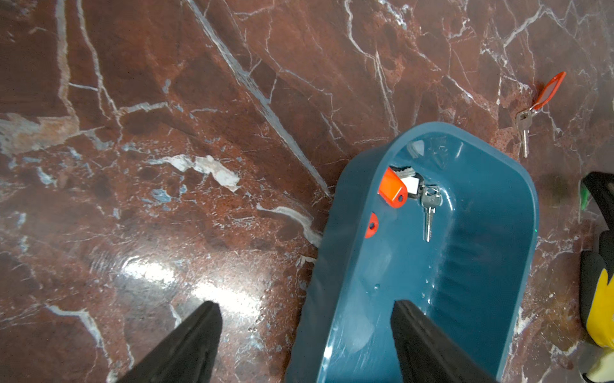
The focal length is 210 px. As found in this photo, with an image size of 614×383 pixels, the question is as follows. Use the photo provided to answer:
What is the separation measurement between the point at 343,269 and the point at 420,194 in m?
0.132

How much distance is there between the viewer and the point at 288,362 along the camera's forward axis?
180mm

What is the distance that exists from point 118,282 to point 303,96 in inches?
6.69

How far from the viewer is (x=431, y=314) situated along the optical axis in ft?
0.718

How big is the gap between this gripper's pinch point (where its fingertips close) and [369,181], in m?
0.068

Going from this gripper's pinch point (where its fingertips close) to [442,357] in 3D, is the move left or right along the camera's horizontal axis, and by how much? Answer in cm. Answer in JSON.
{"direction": "right", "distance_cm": 3.9}

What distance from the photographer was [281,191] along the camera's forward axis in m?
0.165

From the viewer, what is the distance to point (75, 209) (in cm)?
12.5

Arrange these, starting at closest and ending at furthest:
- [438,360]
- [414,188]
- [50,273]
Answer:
[438,360], [50,273], [414,188]

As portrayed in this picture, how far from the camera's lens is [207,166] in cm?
14.6

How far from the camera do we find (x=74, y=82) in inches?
4.71

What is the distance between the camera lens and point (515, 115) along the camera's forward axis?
25.2 cm

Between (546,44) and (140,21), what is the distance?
41.4 cm

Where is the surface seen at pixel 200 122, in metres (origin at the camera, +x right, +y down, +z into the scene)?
(-0.069, -0.042, 0.142)

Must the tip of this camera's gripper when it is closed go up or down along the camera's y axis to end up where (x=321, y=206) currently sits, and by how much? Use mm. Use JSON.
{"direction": "up", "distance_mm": 39}

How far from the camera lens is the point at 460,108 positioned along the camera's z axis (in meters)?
0.220

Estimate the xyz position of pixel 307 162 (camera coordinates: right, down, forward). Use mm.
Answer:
(2, -21, 170)

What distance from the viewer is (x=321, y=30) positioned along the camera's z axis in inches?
6.46

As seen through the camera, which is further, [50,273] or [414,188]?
[414,188]

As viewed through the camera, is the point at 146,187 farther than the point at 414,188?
No

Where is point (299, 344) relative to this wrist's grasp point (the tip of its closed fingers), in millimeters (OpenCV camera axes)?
(-5, 54, 61)

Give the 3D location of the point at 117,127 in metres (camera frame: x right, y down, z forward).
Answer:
(-0.112, -0.035, 0.128)

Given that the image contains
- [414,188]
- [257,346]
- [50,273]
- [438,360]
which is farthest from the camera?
[414,188]

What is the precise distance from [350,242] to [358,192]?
1.07 inches

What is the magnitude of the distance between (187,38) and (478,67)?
0.271 metres

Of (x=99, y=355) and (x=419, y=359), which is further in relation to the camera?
(x=99, y=355)

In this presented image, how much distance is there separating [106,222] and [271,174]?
0.341ft
